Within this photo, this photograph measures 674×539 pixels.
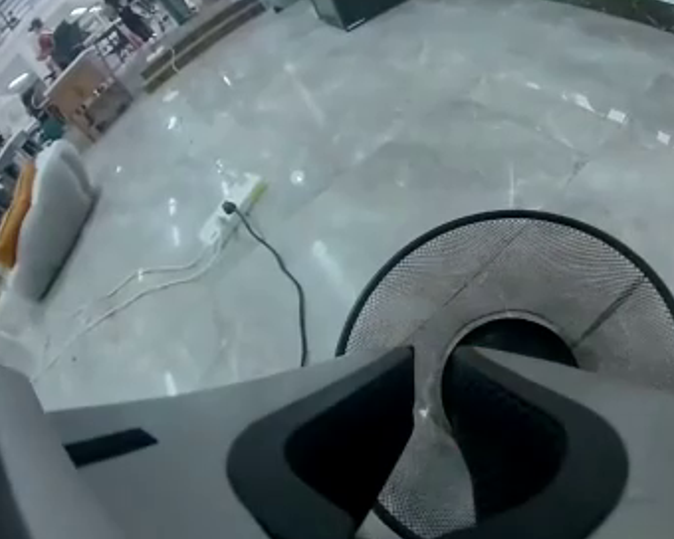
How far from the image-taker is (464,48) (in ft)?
2.297

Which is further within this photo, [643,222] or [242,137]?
[242,137]

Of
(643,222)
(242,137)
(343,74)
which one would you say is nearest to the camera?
(643,222)

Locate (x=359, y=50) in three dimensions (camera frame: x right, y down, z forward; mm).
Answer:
(39, -839, 978)

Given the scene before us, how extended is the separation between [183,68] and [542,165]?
121.36 inches

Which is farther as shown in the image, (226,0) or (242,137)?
(226,0)

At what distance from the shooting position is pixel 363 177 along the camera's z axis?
653 mm

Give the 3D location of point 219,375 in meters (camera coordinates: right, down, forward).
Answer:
(-0.240, 0.214, 0.626)

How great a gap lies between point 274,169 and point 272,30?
157.1 centimetres

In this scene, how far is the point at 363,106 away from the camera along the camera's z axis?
0.784m

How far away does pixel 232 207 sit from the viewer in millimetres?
782

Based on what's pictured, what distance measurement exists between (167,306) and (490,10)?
1435mm

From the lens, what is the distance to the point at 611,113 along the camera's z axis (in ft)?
1.279

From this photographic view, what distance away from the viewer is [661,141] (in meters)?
0.315

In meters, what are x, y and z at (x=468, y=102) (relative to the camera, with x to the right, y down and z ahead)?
(0.304, -0.405, 0.597)

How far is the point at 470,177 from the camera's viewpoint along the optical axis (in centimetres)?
51.5

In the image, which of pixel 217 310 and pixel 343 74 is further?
pixel 343 74

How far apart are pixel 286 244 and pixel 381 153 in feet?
0.979

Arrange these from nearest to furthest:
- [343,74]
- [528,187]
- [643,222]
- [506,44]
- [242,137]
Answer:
[643,222] < [528,187] < [506,44] < [343,74] < [242,137]

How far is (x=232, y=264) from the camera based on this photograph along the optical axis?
73.7cm

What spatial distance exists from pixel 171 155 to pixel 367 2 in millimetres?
1131

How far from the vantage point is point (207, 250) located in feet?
2.650

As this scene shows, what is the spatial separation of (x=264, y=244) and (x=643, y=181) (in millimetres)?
793
